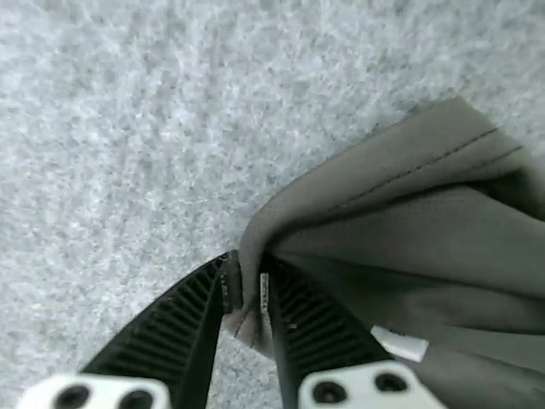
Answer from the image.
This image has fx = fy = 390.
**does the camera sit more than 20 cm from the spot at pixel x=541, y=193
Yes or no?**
No

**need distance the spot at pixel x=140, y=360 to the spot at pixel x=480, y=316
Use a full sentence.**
Going straight from the spot at pixel x=140, y=360 to the spot at pixel x=480, y=316 covers 11.0 cm.

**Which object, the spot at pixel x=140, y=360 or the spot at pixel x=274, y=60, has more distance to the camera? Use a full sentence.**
From the camera's viewpoint, the farther of the spot at pixel x=140, y=360 and the spot at pixel x=274, y=60 is the spot at pixel x=274, y=60.

